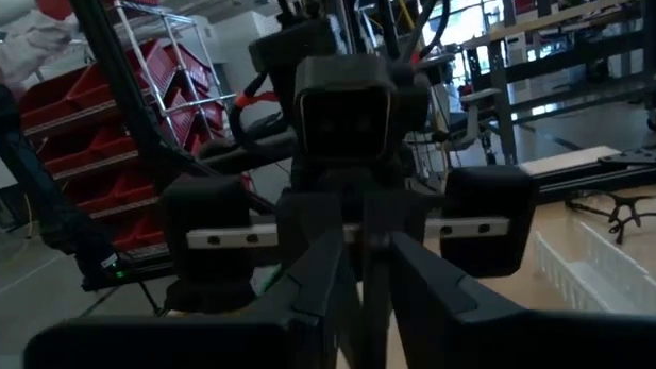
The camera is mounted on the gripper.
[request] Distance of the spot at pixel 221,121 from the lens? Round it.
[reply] 2.7 m
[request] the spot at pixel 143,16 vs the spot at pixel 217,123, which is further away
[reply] the spot at pixel 217,123
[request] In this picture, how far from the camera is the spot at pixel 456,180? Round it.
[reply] 0.2 m
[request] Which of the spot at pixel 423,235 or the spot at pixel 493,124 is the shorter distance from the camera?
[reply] the spot at pixel 423,235
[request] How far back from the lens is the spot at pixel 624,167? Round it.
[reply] 0.5 m
